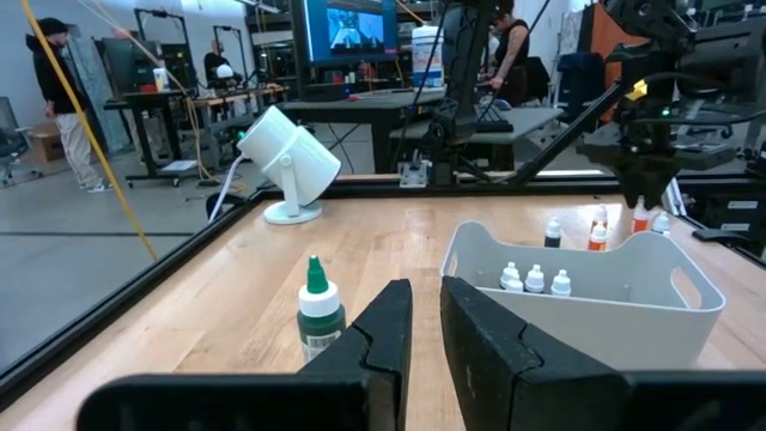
If the white-capped bottle near <535, 277> were pushed sideways toward the image's middle, would it go left or right?
left
If something were placed exactly halfway between the green cap near <317, 286> and the white-capped bottle near <535, 277>, would it appear to the left of the green cap near <317, 286>?
no
